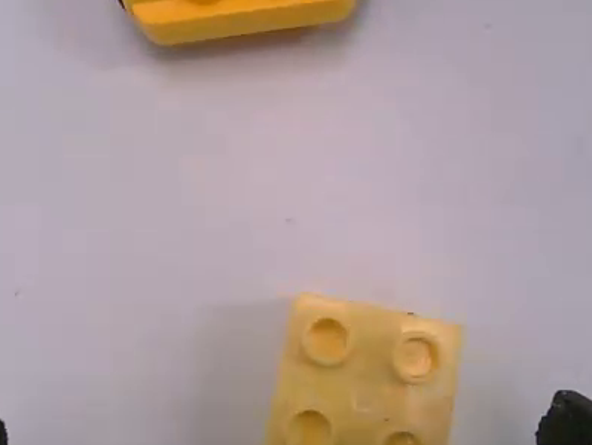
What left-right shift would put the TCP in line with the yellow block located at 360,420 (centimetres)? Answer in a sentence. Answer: With respect to the gripper tips, the lateral displacement of the yellow block located at 360,420 is 1.7 cm to the right.
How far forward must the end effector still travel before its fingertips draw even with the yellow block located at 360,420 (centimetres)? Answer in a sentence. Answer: Along the gripper's pointing direction, the yellow block located at 360,420 lies ahead of the fingertips by 0.7 cm.
